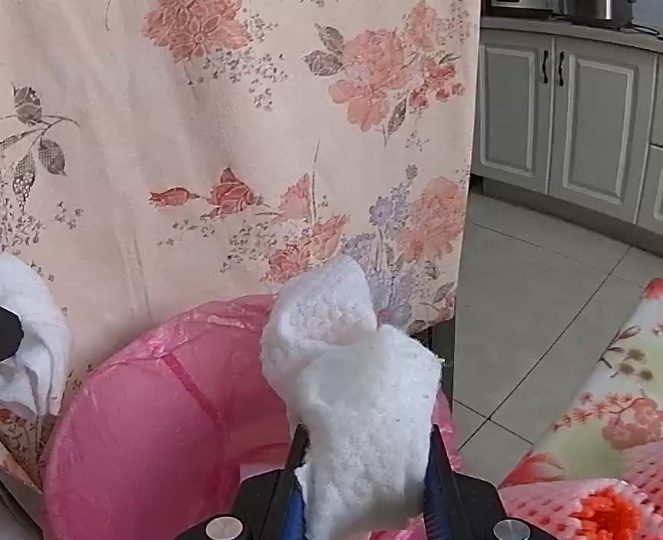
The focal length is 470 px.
Query: Which has the lower depth value, the point at (528, 179) or the point at (270, 178)?
Result: the point at (270, 178)
Query: is the point at (564, 246) further away than 50 inches from cam
(Y/N)
Result: Y
Query: distance from camera to the point at (645, 65)?
Result: 46.9 inches
Query: What distance separates the point at (560, 315) from the camera?
Result: 51.0 inches
Query: Give an estimate of the distance between the point at (528, 179) and the point at (270, 178).
Result: 64.0 inches
Query: Compare the point at (382, 10) with the point at (223, 63): which one is closer to the camera?
Result: the point at (223, 63)
